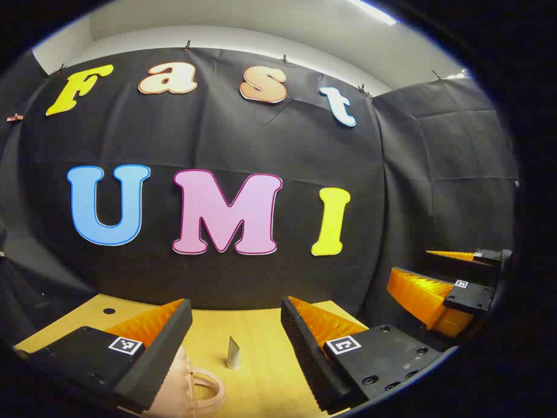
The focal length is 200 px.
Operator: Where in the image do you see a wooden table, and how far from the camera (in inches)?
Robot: [261, 328], 23.1 inches
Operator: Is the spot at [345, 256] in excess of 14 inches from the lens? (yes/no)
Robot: yes
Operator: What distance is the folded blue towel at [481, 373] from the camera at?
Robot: I can't tell, because I don't see any folded blue towel.
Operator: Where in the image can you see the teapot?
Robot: I can't find the teapot in this picture.
